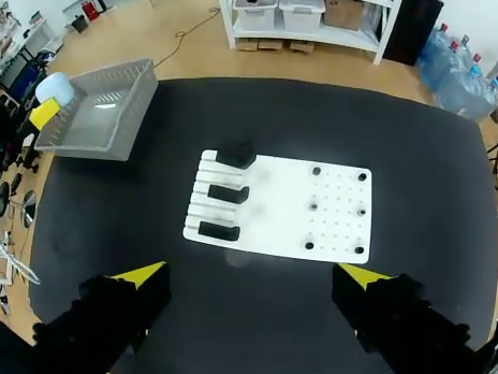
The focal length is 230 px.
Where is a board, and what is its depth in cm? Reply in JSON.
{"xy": [284, 232], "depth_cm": 33.7}
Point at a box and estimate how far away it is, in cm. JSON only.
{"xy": [103, 110], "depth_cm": 47.3}
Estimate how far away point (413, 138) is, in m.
0.377
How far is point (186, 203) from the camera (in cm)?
36.8
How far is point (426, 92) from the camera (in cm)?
128.0
